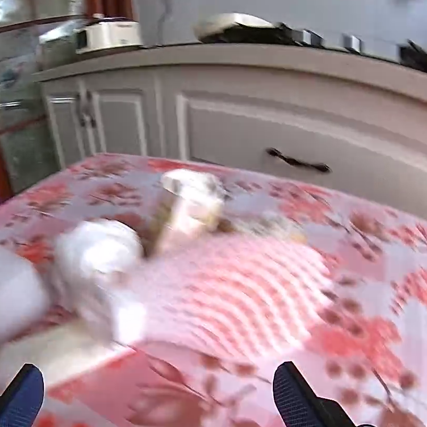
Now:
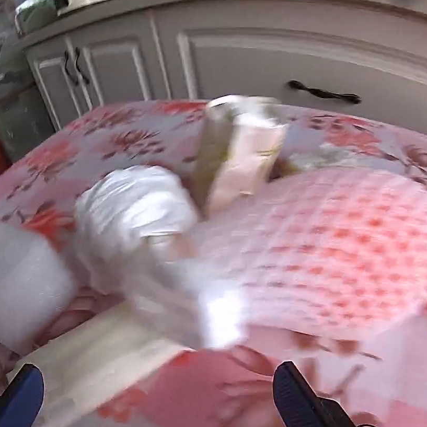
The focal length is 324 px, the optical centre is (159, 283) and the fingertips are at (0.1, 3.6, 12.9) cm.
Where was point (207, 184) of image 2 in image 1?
[155, 238]
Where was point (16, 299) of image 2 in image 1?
[3, 306]
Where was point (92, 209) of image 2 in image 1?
[67, 246]
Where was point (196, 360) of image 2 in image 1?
[126, 365]
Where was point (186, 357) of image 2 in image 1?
[119, 363]
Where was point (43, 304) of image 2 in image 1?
[23, 312]
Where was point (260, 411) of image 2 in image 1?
[165, 406]
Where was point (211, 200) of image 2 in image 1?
[156, 250]
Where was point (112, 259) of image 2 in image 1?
[73, 283]
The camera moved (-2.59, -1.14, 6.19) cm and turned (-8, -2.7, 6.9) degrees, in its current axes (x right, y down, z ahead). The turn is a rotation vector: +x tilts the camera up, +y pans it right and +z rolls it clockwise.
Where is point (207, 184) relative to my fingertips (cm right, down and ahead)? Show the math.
Match in image 1: (155, 238)
Lens distortion: small
Without the rotation = (155, 238) rotated by (8, 2.7, -6.9) degrees = (162, 191)
Disparity in x = 162 - 207 = -45 px
Pixels from centre = 162 - 159 = 3 px
Depth = (focal length * move right - pixels from centre * move ahead) / disparity = (324 * (-2.59) - 3 * 6.19) / (-45) = (-839.16 - 18.57) / (-45) = -857.73 / (-45) = 19.1 cm
Right of the camera ≈ 3.0 cm
Down from the camera ≈ -6.1 cm
From the fingertips = (right, down, depth) - fingertips = (3.0, -6.1, 19.1) - (0.1, 3.6, 12.9) = (2.9, -9.7, 6.2) cm
If I closed now, would that point be between the fingertips? no
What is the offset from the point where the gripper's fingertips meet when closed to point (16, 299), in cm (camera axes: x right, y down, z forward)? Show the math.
Match in image 1: (3, 306)
Lens distortion: too large to triangulate
Estimated depth ≈ 16.6 cm
Right of the camera ≈ -7.8 cm
Down from the camera ≈ 0.9 cm
From the fingertips = (right, down, depth) - fingertips = (-7.8, 0.9, 16.6) - (0.1, 3.6, 12.9) = (-7.9, -2.7, 3.7) cm
If I closed now, would that point be between the fingertips? no
